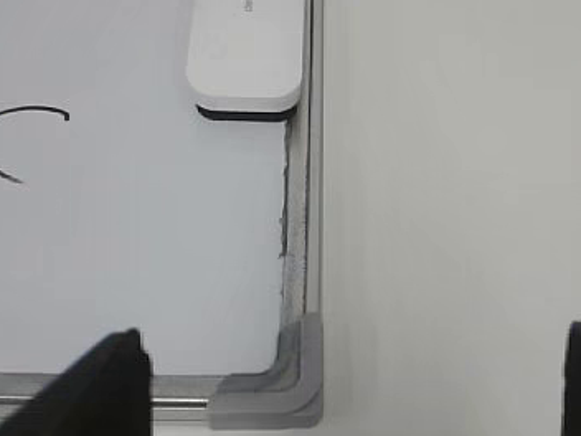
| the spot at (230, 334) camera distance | 36.8 cm |
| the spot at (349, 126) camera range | 45.6 cm |
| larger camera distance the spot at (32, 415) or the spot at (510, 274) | the spot at (510, 274) |
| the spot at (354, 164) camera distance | 43.9 cm |
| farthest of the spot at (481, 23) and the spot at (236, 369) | the spot at (481, 23) |
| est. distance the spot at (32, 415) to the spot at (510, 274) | 33.2 cm |
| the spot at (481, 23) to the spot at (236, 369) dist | 28.3 cm |
